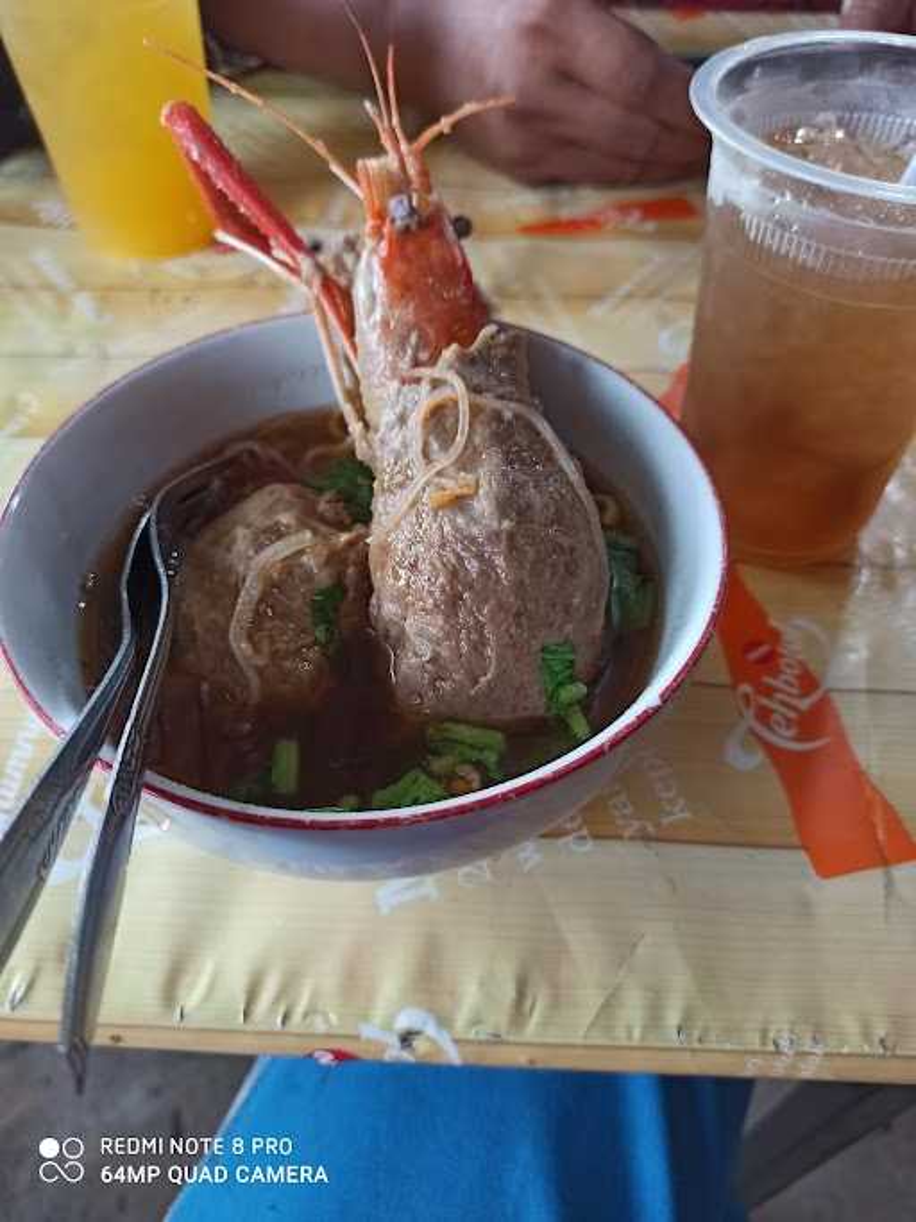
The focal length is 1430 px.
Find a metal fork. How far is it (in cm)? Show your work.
Pixel: (133, 748)
Opposite edges: (79, 1092), (192, 469)
Size in pixels = √((192 - 79)² + (1092 - 469)²) = 633 px
True size ≈ 12.9 cm
Depth = focal length · true size / size in pixels = 1430 · 12.9 / 633 = 29.1 cm
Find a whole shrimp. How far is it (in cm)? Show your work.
Pixel: (437, 430)
Opposite edges: (238, 86), (544, 714)
Size in pixels = √((544 - 238)² + (714 - 86)²) = 699 px
True size ≈ 17.2 cm
Depth = focal length · true size / size in pixels = 1430 · 17.2 / 699 = 35.2 cm
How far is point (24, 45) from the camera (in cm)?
49.4
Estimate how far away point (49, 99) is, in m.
0.510
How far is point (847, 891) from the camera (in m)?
0.348
